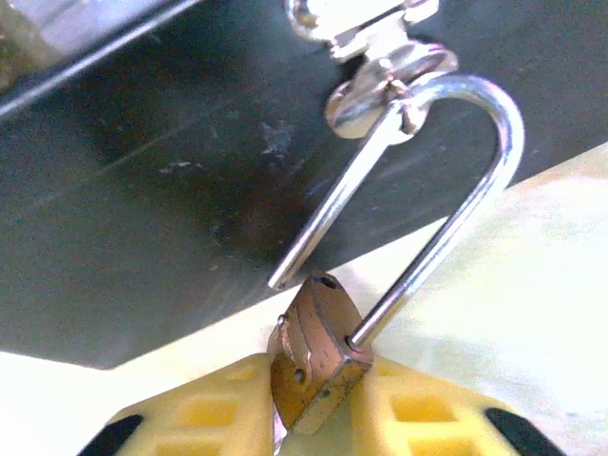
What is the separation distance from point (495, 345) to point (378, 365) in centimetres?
3.2

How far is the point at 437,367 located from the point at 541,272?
0.04 m

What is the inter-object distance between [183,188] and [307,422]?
2.25 inches

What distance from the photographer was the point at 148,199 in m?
0.07

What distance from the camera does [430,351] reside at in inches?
3.73

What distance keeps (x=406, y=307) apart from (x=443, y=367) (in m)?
0.02

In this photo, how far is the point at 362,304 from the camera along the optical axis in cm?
10.6

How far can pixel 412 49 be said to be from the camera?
6.1 cm

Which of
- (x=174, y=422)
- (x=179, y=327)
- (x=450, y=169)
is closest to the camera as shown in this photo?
(x=174, y=422)

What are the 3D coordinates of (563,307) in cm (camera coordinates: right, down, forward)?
(6.3, 1.9, 9.0)

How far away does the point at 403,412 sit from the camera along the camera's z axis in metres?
0.07

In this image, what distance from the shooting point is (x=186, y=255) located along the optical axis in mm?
90

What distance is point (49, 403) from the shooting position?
0.13 metres

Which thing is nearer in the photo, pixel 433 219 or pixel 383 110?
pixel 383 110

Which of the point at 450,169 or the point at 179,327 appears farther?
the point at 179,327

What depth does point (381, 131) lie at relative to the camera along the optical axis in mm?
65

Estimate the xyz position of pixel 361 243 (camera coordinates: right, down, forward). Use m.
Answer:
(0.016, 0.004, 0.108)

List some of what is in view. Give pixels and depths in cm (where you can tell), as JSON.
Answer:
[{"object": "clasp ring", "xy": [385, 85]}, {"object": "small brass padlock", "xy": [318, 356], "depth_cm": 7.8}]
